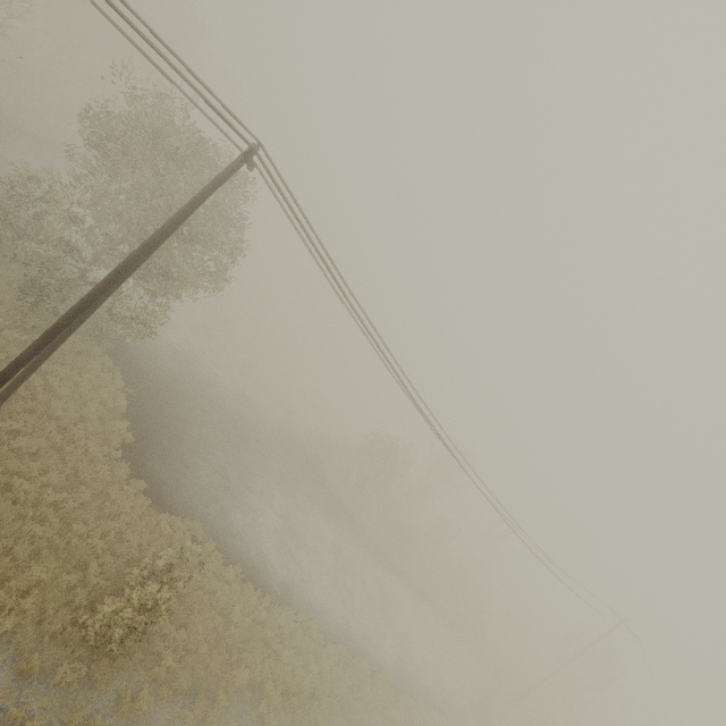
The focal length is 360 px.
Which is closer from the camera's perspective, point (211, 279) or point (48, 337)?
point (48, 337)

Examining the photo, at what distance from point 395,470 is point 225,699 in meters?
19.7

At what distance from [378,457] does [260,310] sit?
3034 cm

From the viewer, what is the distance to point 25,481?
437 inches

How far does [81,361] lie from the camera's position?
16688mm

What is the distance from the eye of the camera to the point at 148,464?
1633 centimetres

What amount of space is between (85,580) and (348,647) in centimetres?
1414

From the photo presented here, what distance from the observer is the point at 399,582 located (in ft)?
97.5

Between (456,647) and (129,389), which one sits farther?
(456,647)

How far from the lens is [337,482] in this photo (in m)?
30.9

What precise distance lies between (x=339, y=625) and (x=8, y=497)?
1670 centimetres

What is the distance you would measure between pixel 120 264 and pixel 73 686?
35.4ft

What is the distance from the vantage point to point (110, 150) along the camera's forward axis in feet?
44.9

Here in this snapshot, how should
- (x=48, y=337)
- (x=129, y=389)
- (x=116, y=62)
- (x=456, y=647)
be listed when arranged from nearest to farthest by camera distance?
(x=48, y=337), (x=129, y=389), (x=456, y=647), (x=116, y=62)

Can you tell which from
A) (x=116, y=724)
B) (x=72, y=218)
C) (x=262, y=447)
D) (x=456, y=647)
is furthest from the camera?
(x=456, y=647)

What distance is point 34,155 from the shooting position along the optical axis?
26500 millimetres

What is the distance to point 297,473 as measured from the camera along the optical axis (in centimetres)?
2756

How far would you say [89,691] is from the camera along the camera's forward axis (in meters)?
9.50

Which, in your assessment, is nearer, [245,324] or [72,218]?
[72,218]

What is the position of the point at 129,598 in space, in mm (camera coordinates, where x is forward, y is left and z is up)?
(10328, 6633, -6697)
